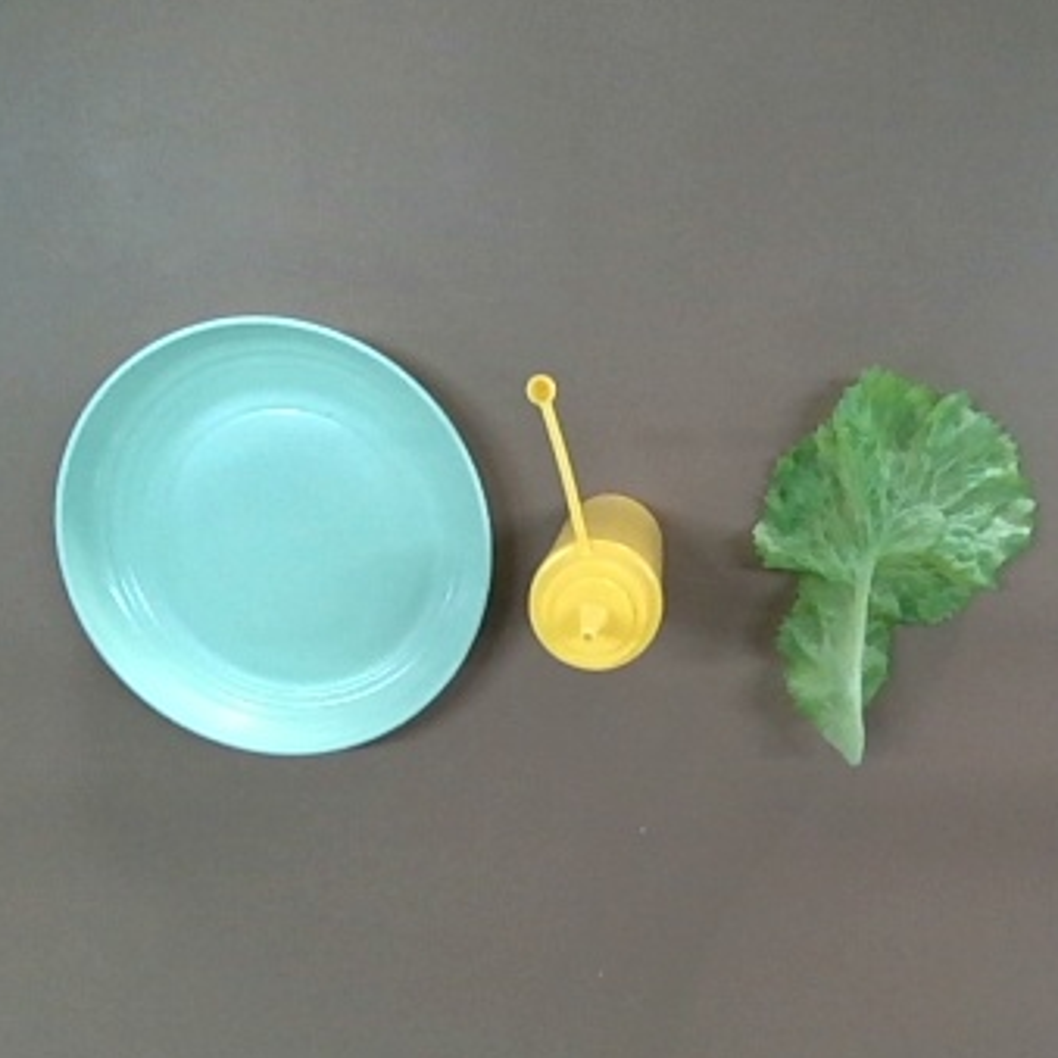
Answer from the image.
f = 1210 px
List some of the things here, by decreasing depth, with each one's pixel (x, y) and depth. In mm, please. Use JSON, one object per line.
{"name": "turquoise plate", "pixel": [269, 532], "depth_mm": 564}
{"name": "green lettuce leaf", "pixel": [909, 504], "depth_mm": 545}
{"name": "yellow plastic cup", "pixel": [597, 597], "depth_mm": 421}

